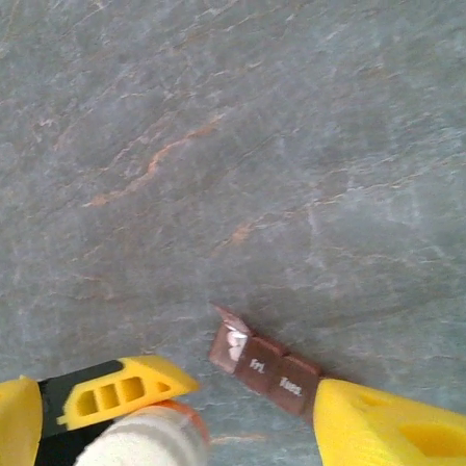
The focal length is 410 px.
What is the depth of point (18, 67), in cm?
50.7
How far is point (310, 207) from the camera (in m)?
0.311
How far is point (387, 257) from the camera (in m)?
0.282
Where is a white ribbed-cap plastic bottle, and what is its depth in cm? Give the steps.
Location: (150, 457)
Edge pixels: (84, 449), (207, 449)
Span in pixels = 207 - 84 = 123 px
Physical span ≈ 4.3 cm
Distance from the camera = focal length * physical span / span in pixels = 410 * 4.3 / 123 = 14.3 cm
